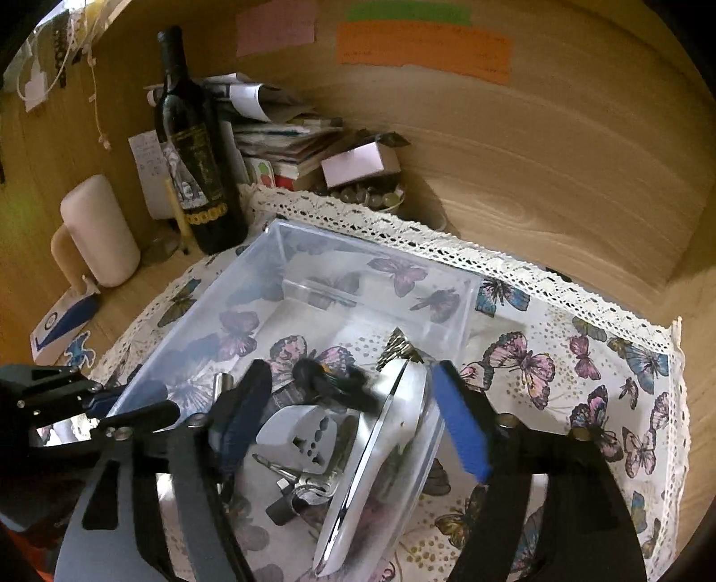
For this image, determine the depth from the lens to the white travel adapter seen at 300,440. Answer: Close to 13.8 cm.
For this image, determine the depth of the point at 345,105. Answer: Close to 29.6 cm.
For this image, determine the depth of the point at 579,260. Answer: Close to 27.0 cm.
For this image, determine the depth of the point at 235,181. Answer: Close to 29.5 cm.
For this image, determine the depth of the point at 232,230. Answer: Close to 31.2 cm.
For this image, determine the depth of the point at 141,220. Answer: Close to 33.1 cm.
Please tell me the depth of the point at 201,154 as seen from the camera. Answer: 22.9 cm, roughly.
